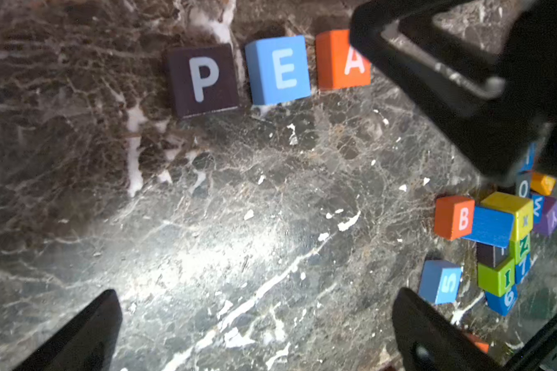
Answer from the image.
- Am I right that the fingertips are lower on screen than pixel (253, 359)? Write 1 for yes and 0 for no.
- 0
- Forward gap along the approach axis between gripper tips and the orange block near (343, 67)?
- 0.101 m
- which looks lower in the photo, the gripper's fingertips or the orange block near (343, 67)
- the gripper's fingertips
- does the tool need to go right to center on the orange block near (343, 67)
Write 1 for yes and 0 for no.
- 1
